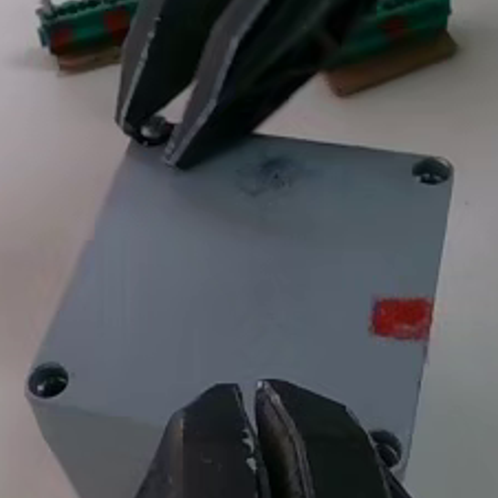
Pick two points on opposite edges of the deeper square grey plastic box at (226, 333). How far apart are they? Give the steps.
Actual size ≈ 6.8 cm
Opposite edges: (57, 311), (424, 359)
Apparent size = sqrt((424 - 57)^2 + (359 - 311)^2) = 370 px
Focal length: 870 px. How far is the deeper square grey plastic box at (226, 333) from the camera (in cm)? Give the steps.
Distance = focal length * actual size / apparent size = 870 * 6.8 / 370 = 16.0 cm
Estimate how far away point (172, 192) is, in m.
0.178
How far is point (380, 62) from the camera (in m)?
0.274
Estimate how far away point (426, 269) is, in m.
0.160
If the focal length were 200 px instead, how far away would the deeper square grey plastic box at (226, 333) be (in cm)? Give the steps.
Distance = focal length * actual size / apparent size = 200 * 6.8 / 370 = 3.7 cm
